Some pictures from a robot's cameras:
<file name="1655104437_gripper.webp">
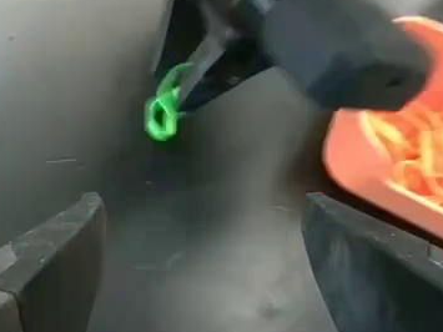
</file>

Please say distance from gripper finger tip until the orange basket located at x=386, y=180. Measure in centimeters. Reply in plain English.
It's 13.9 centimeters.
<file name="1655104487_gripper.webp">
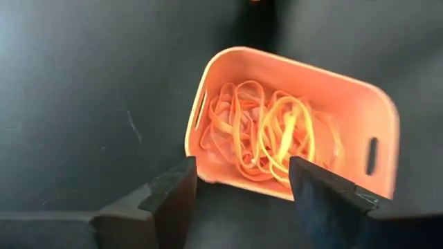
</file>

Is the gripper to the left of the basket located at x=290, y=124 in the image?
Yes.
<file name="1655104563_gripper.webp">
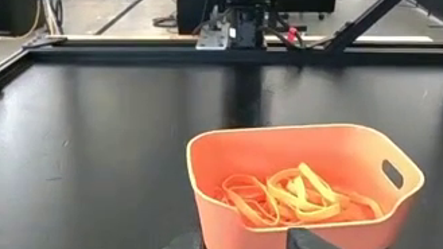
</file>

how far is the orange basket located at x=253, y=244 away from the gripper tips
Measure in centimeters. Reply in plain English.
Looks like 17.4 centimeters.
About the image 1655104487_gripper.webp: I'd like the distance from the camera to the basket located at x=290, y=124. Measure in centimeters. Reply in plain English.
Looks like 19.0 centimeters.
